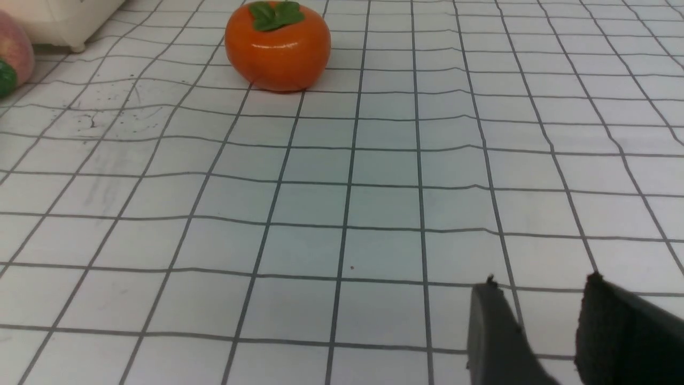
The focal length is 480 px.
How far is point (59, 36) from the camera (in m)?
0.438
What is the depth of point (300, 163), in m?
0.345
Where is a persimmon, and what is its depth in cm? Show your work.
Position in the image: (276, 30)
Edge pixels: (226, 48), (330, 44)
Apparent size = √((330 - 226)² + (48 - 44)²) = 104 px
Physical size ≈ 8.3 cm
Distance from the camera = focal length · physical size / apparent size = 480 · 8.3 / 104 = 38.3 cm
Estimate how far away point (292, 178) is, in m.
0.334
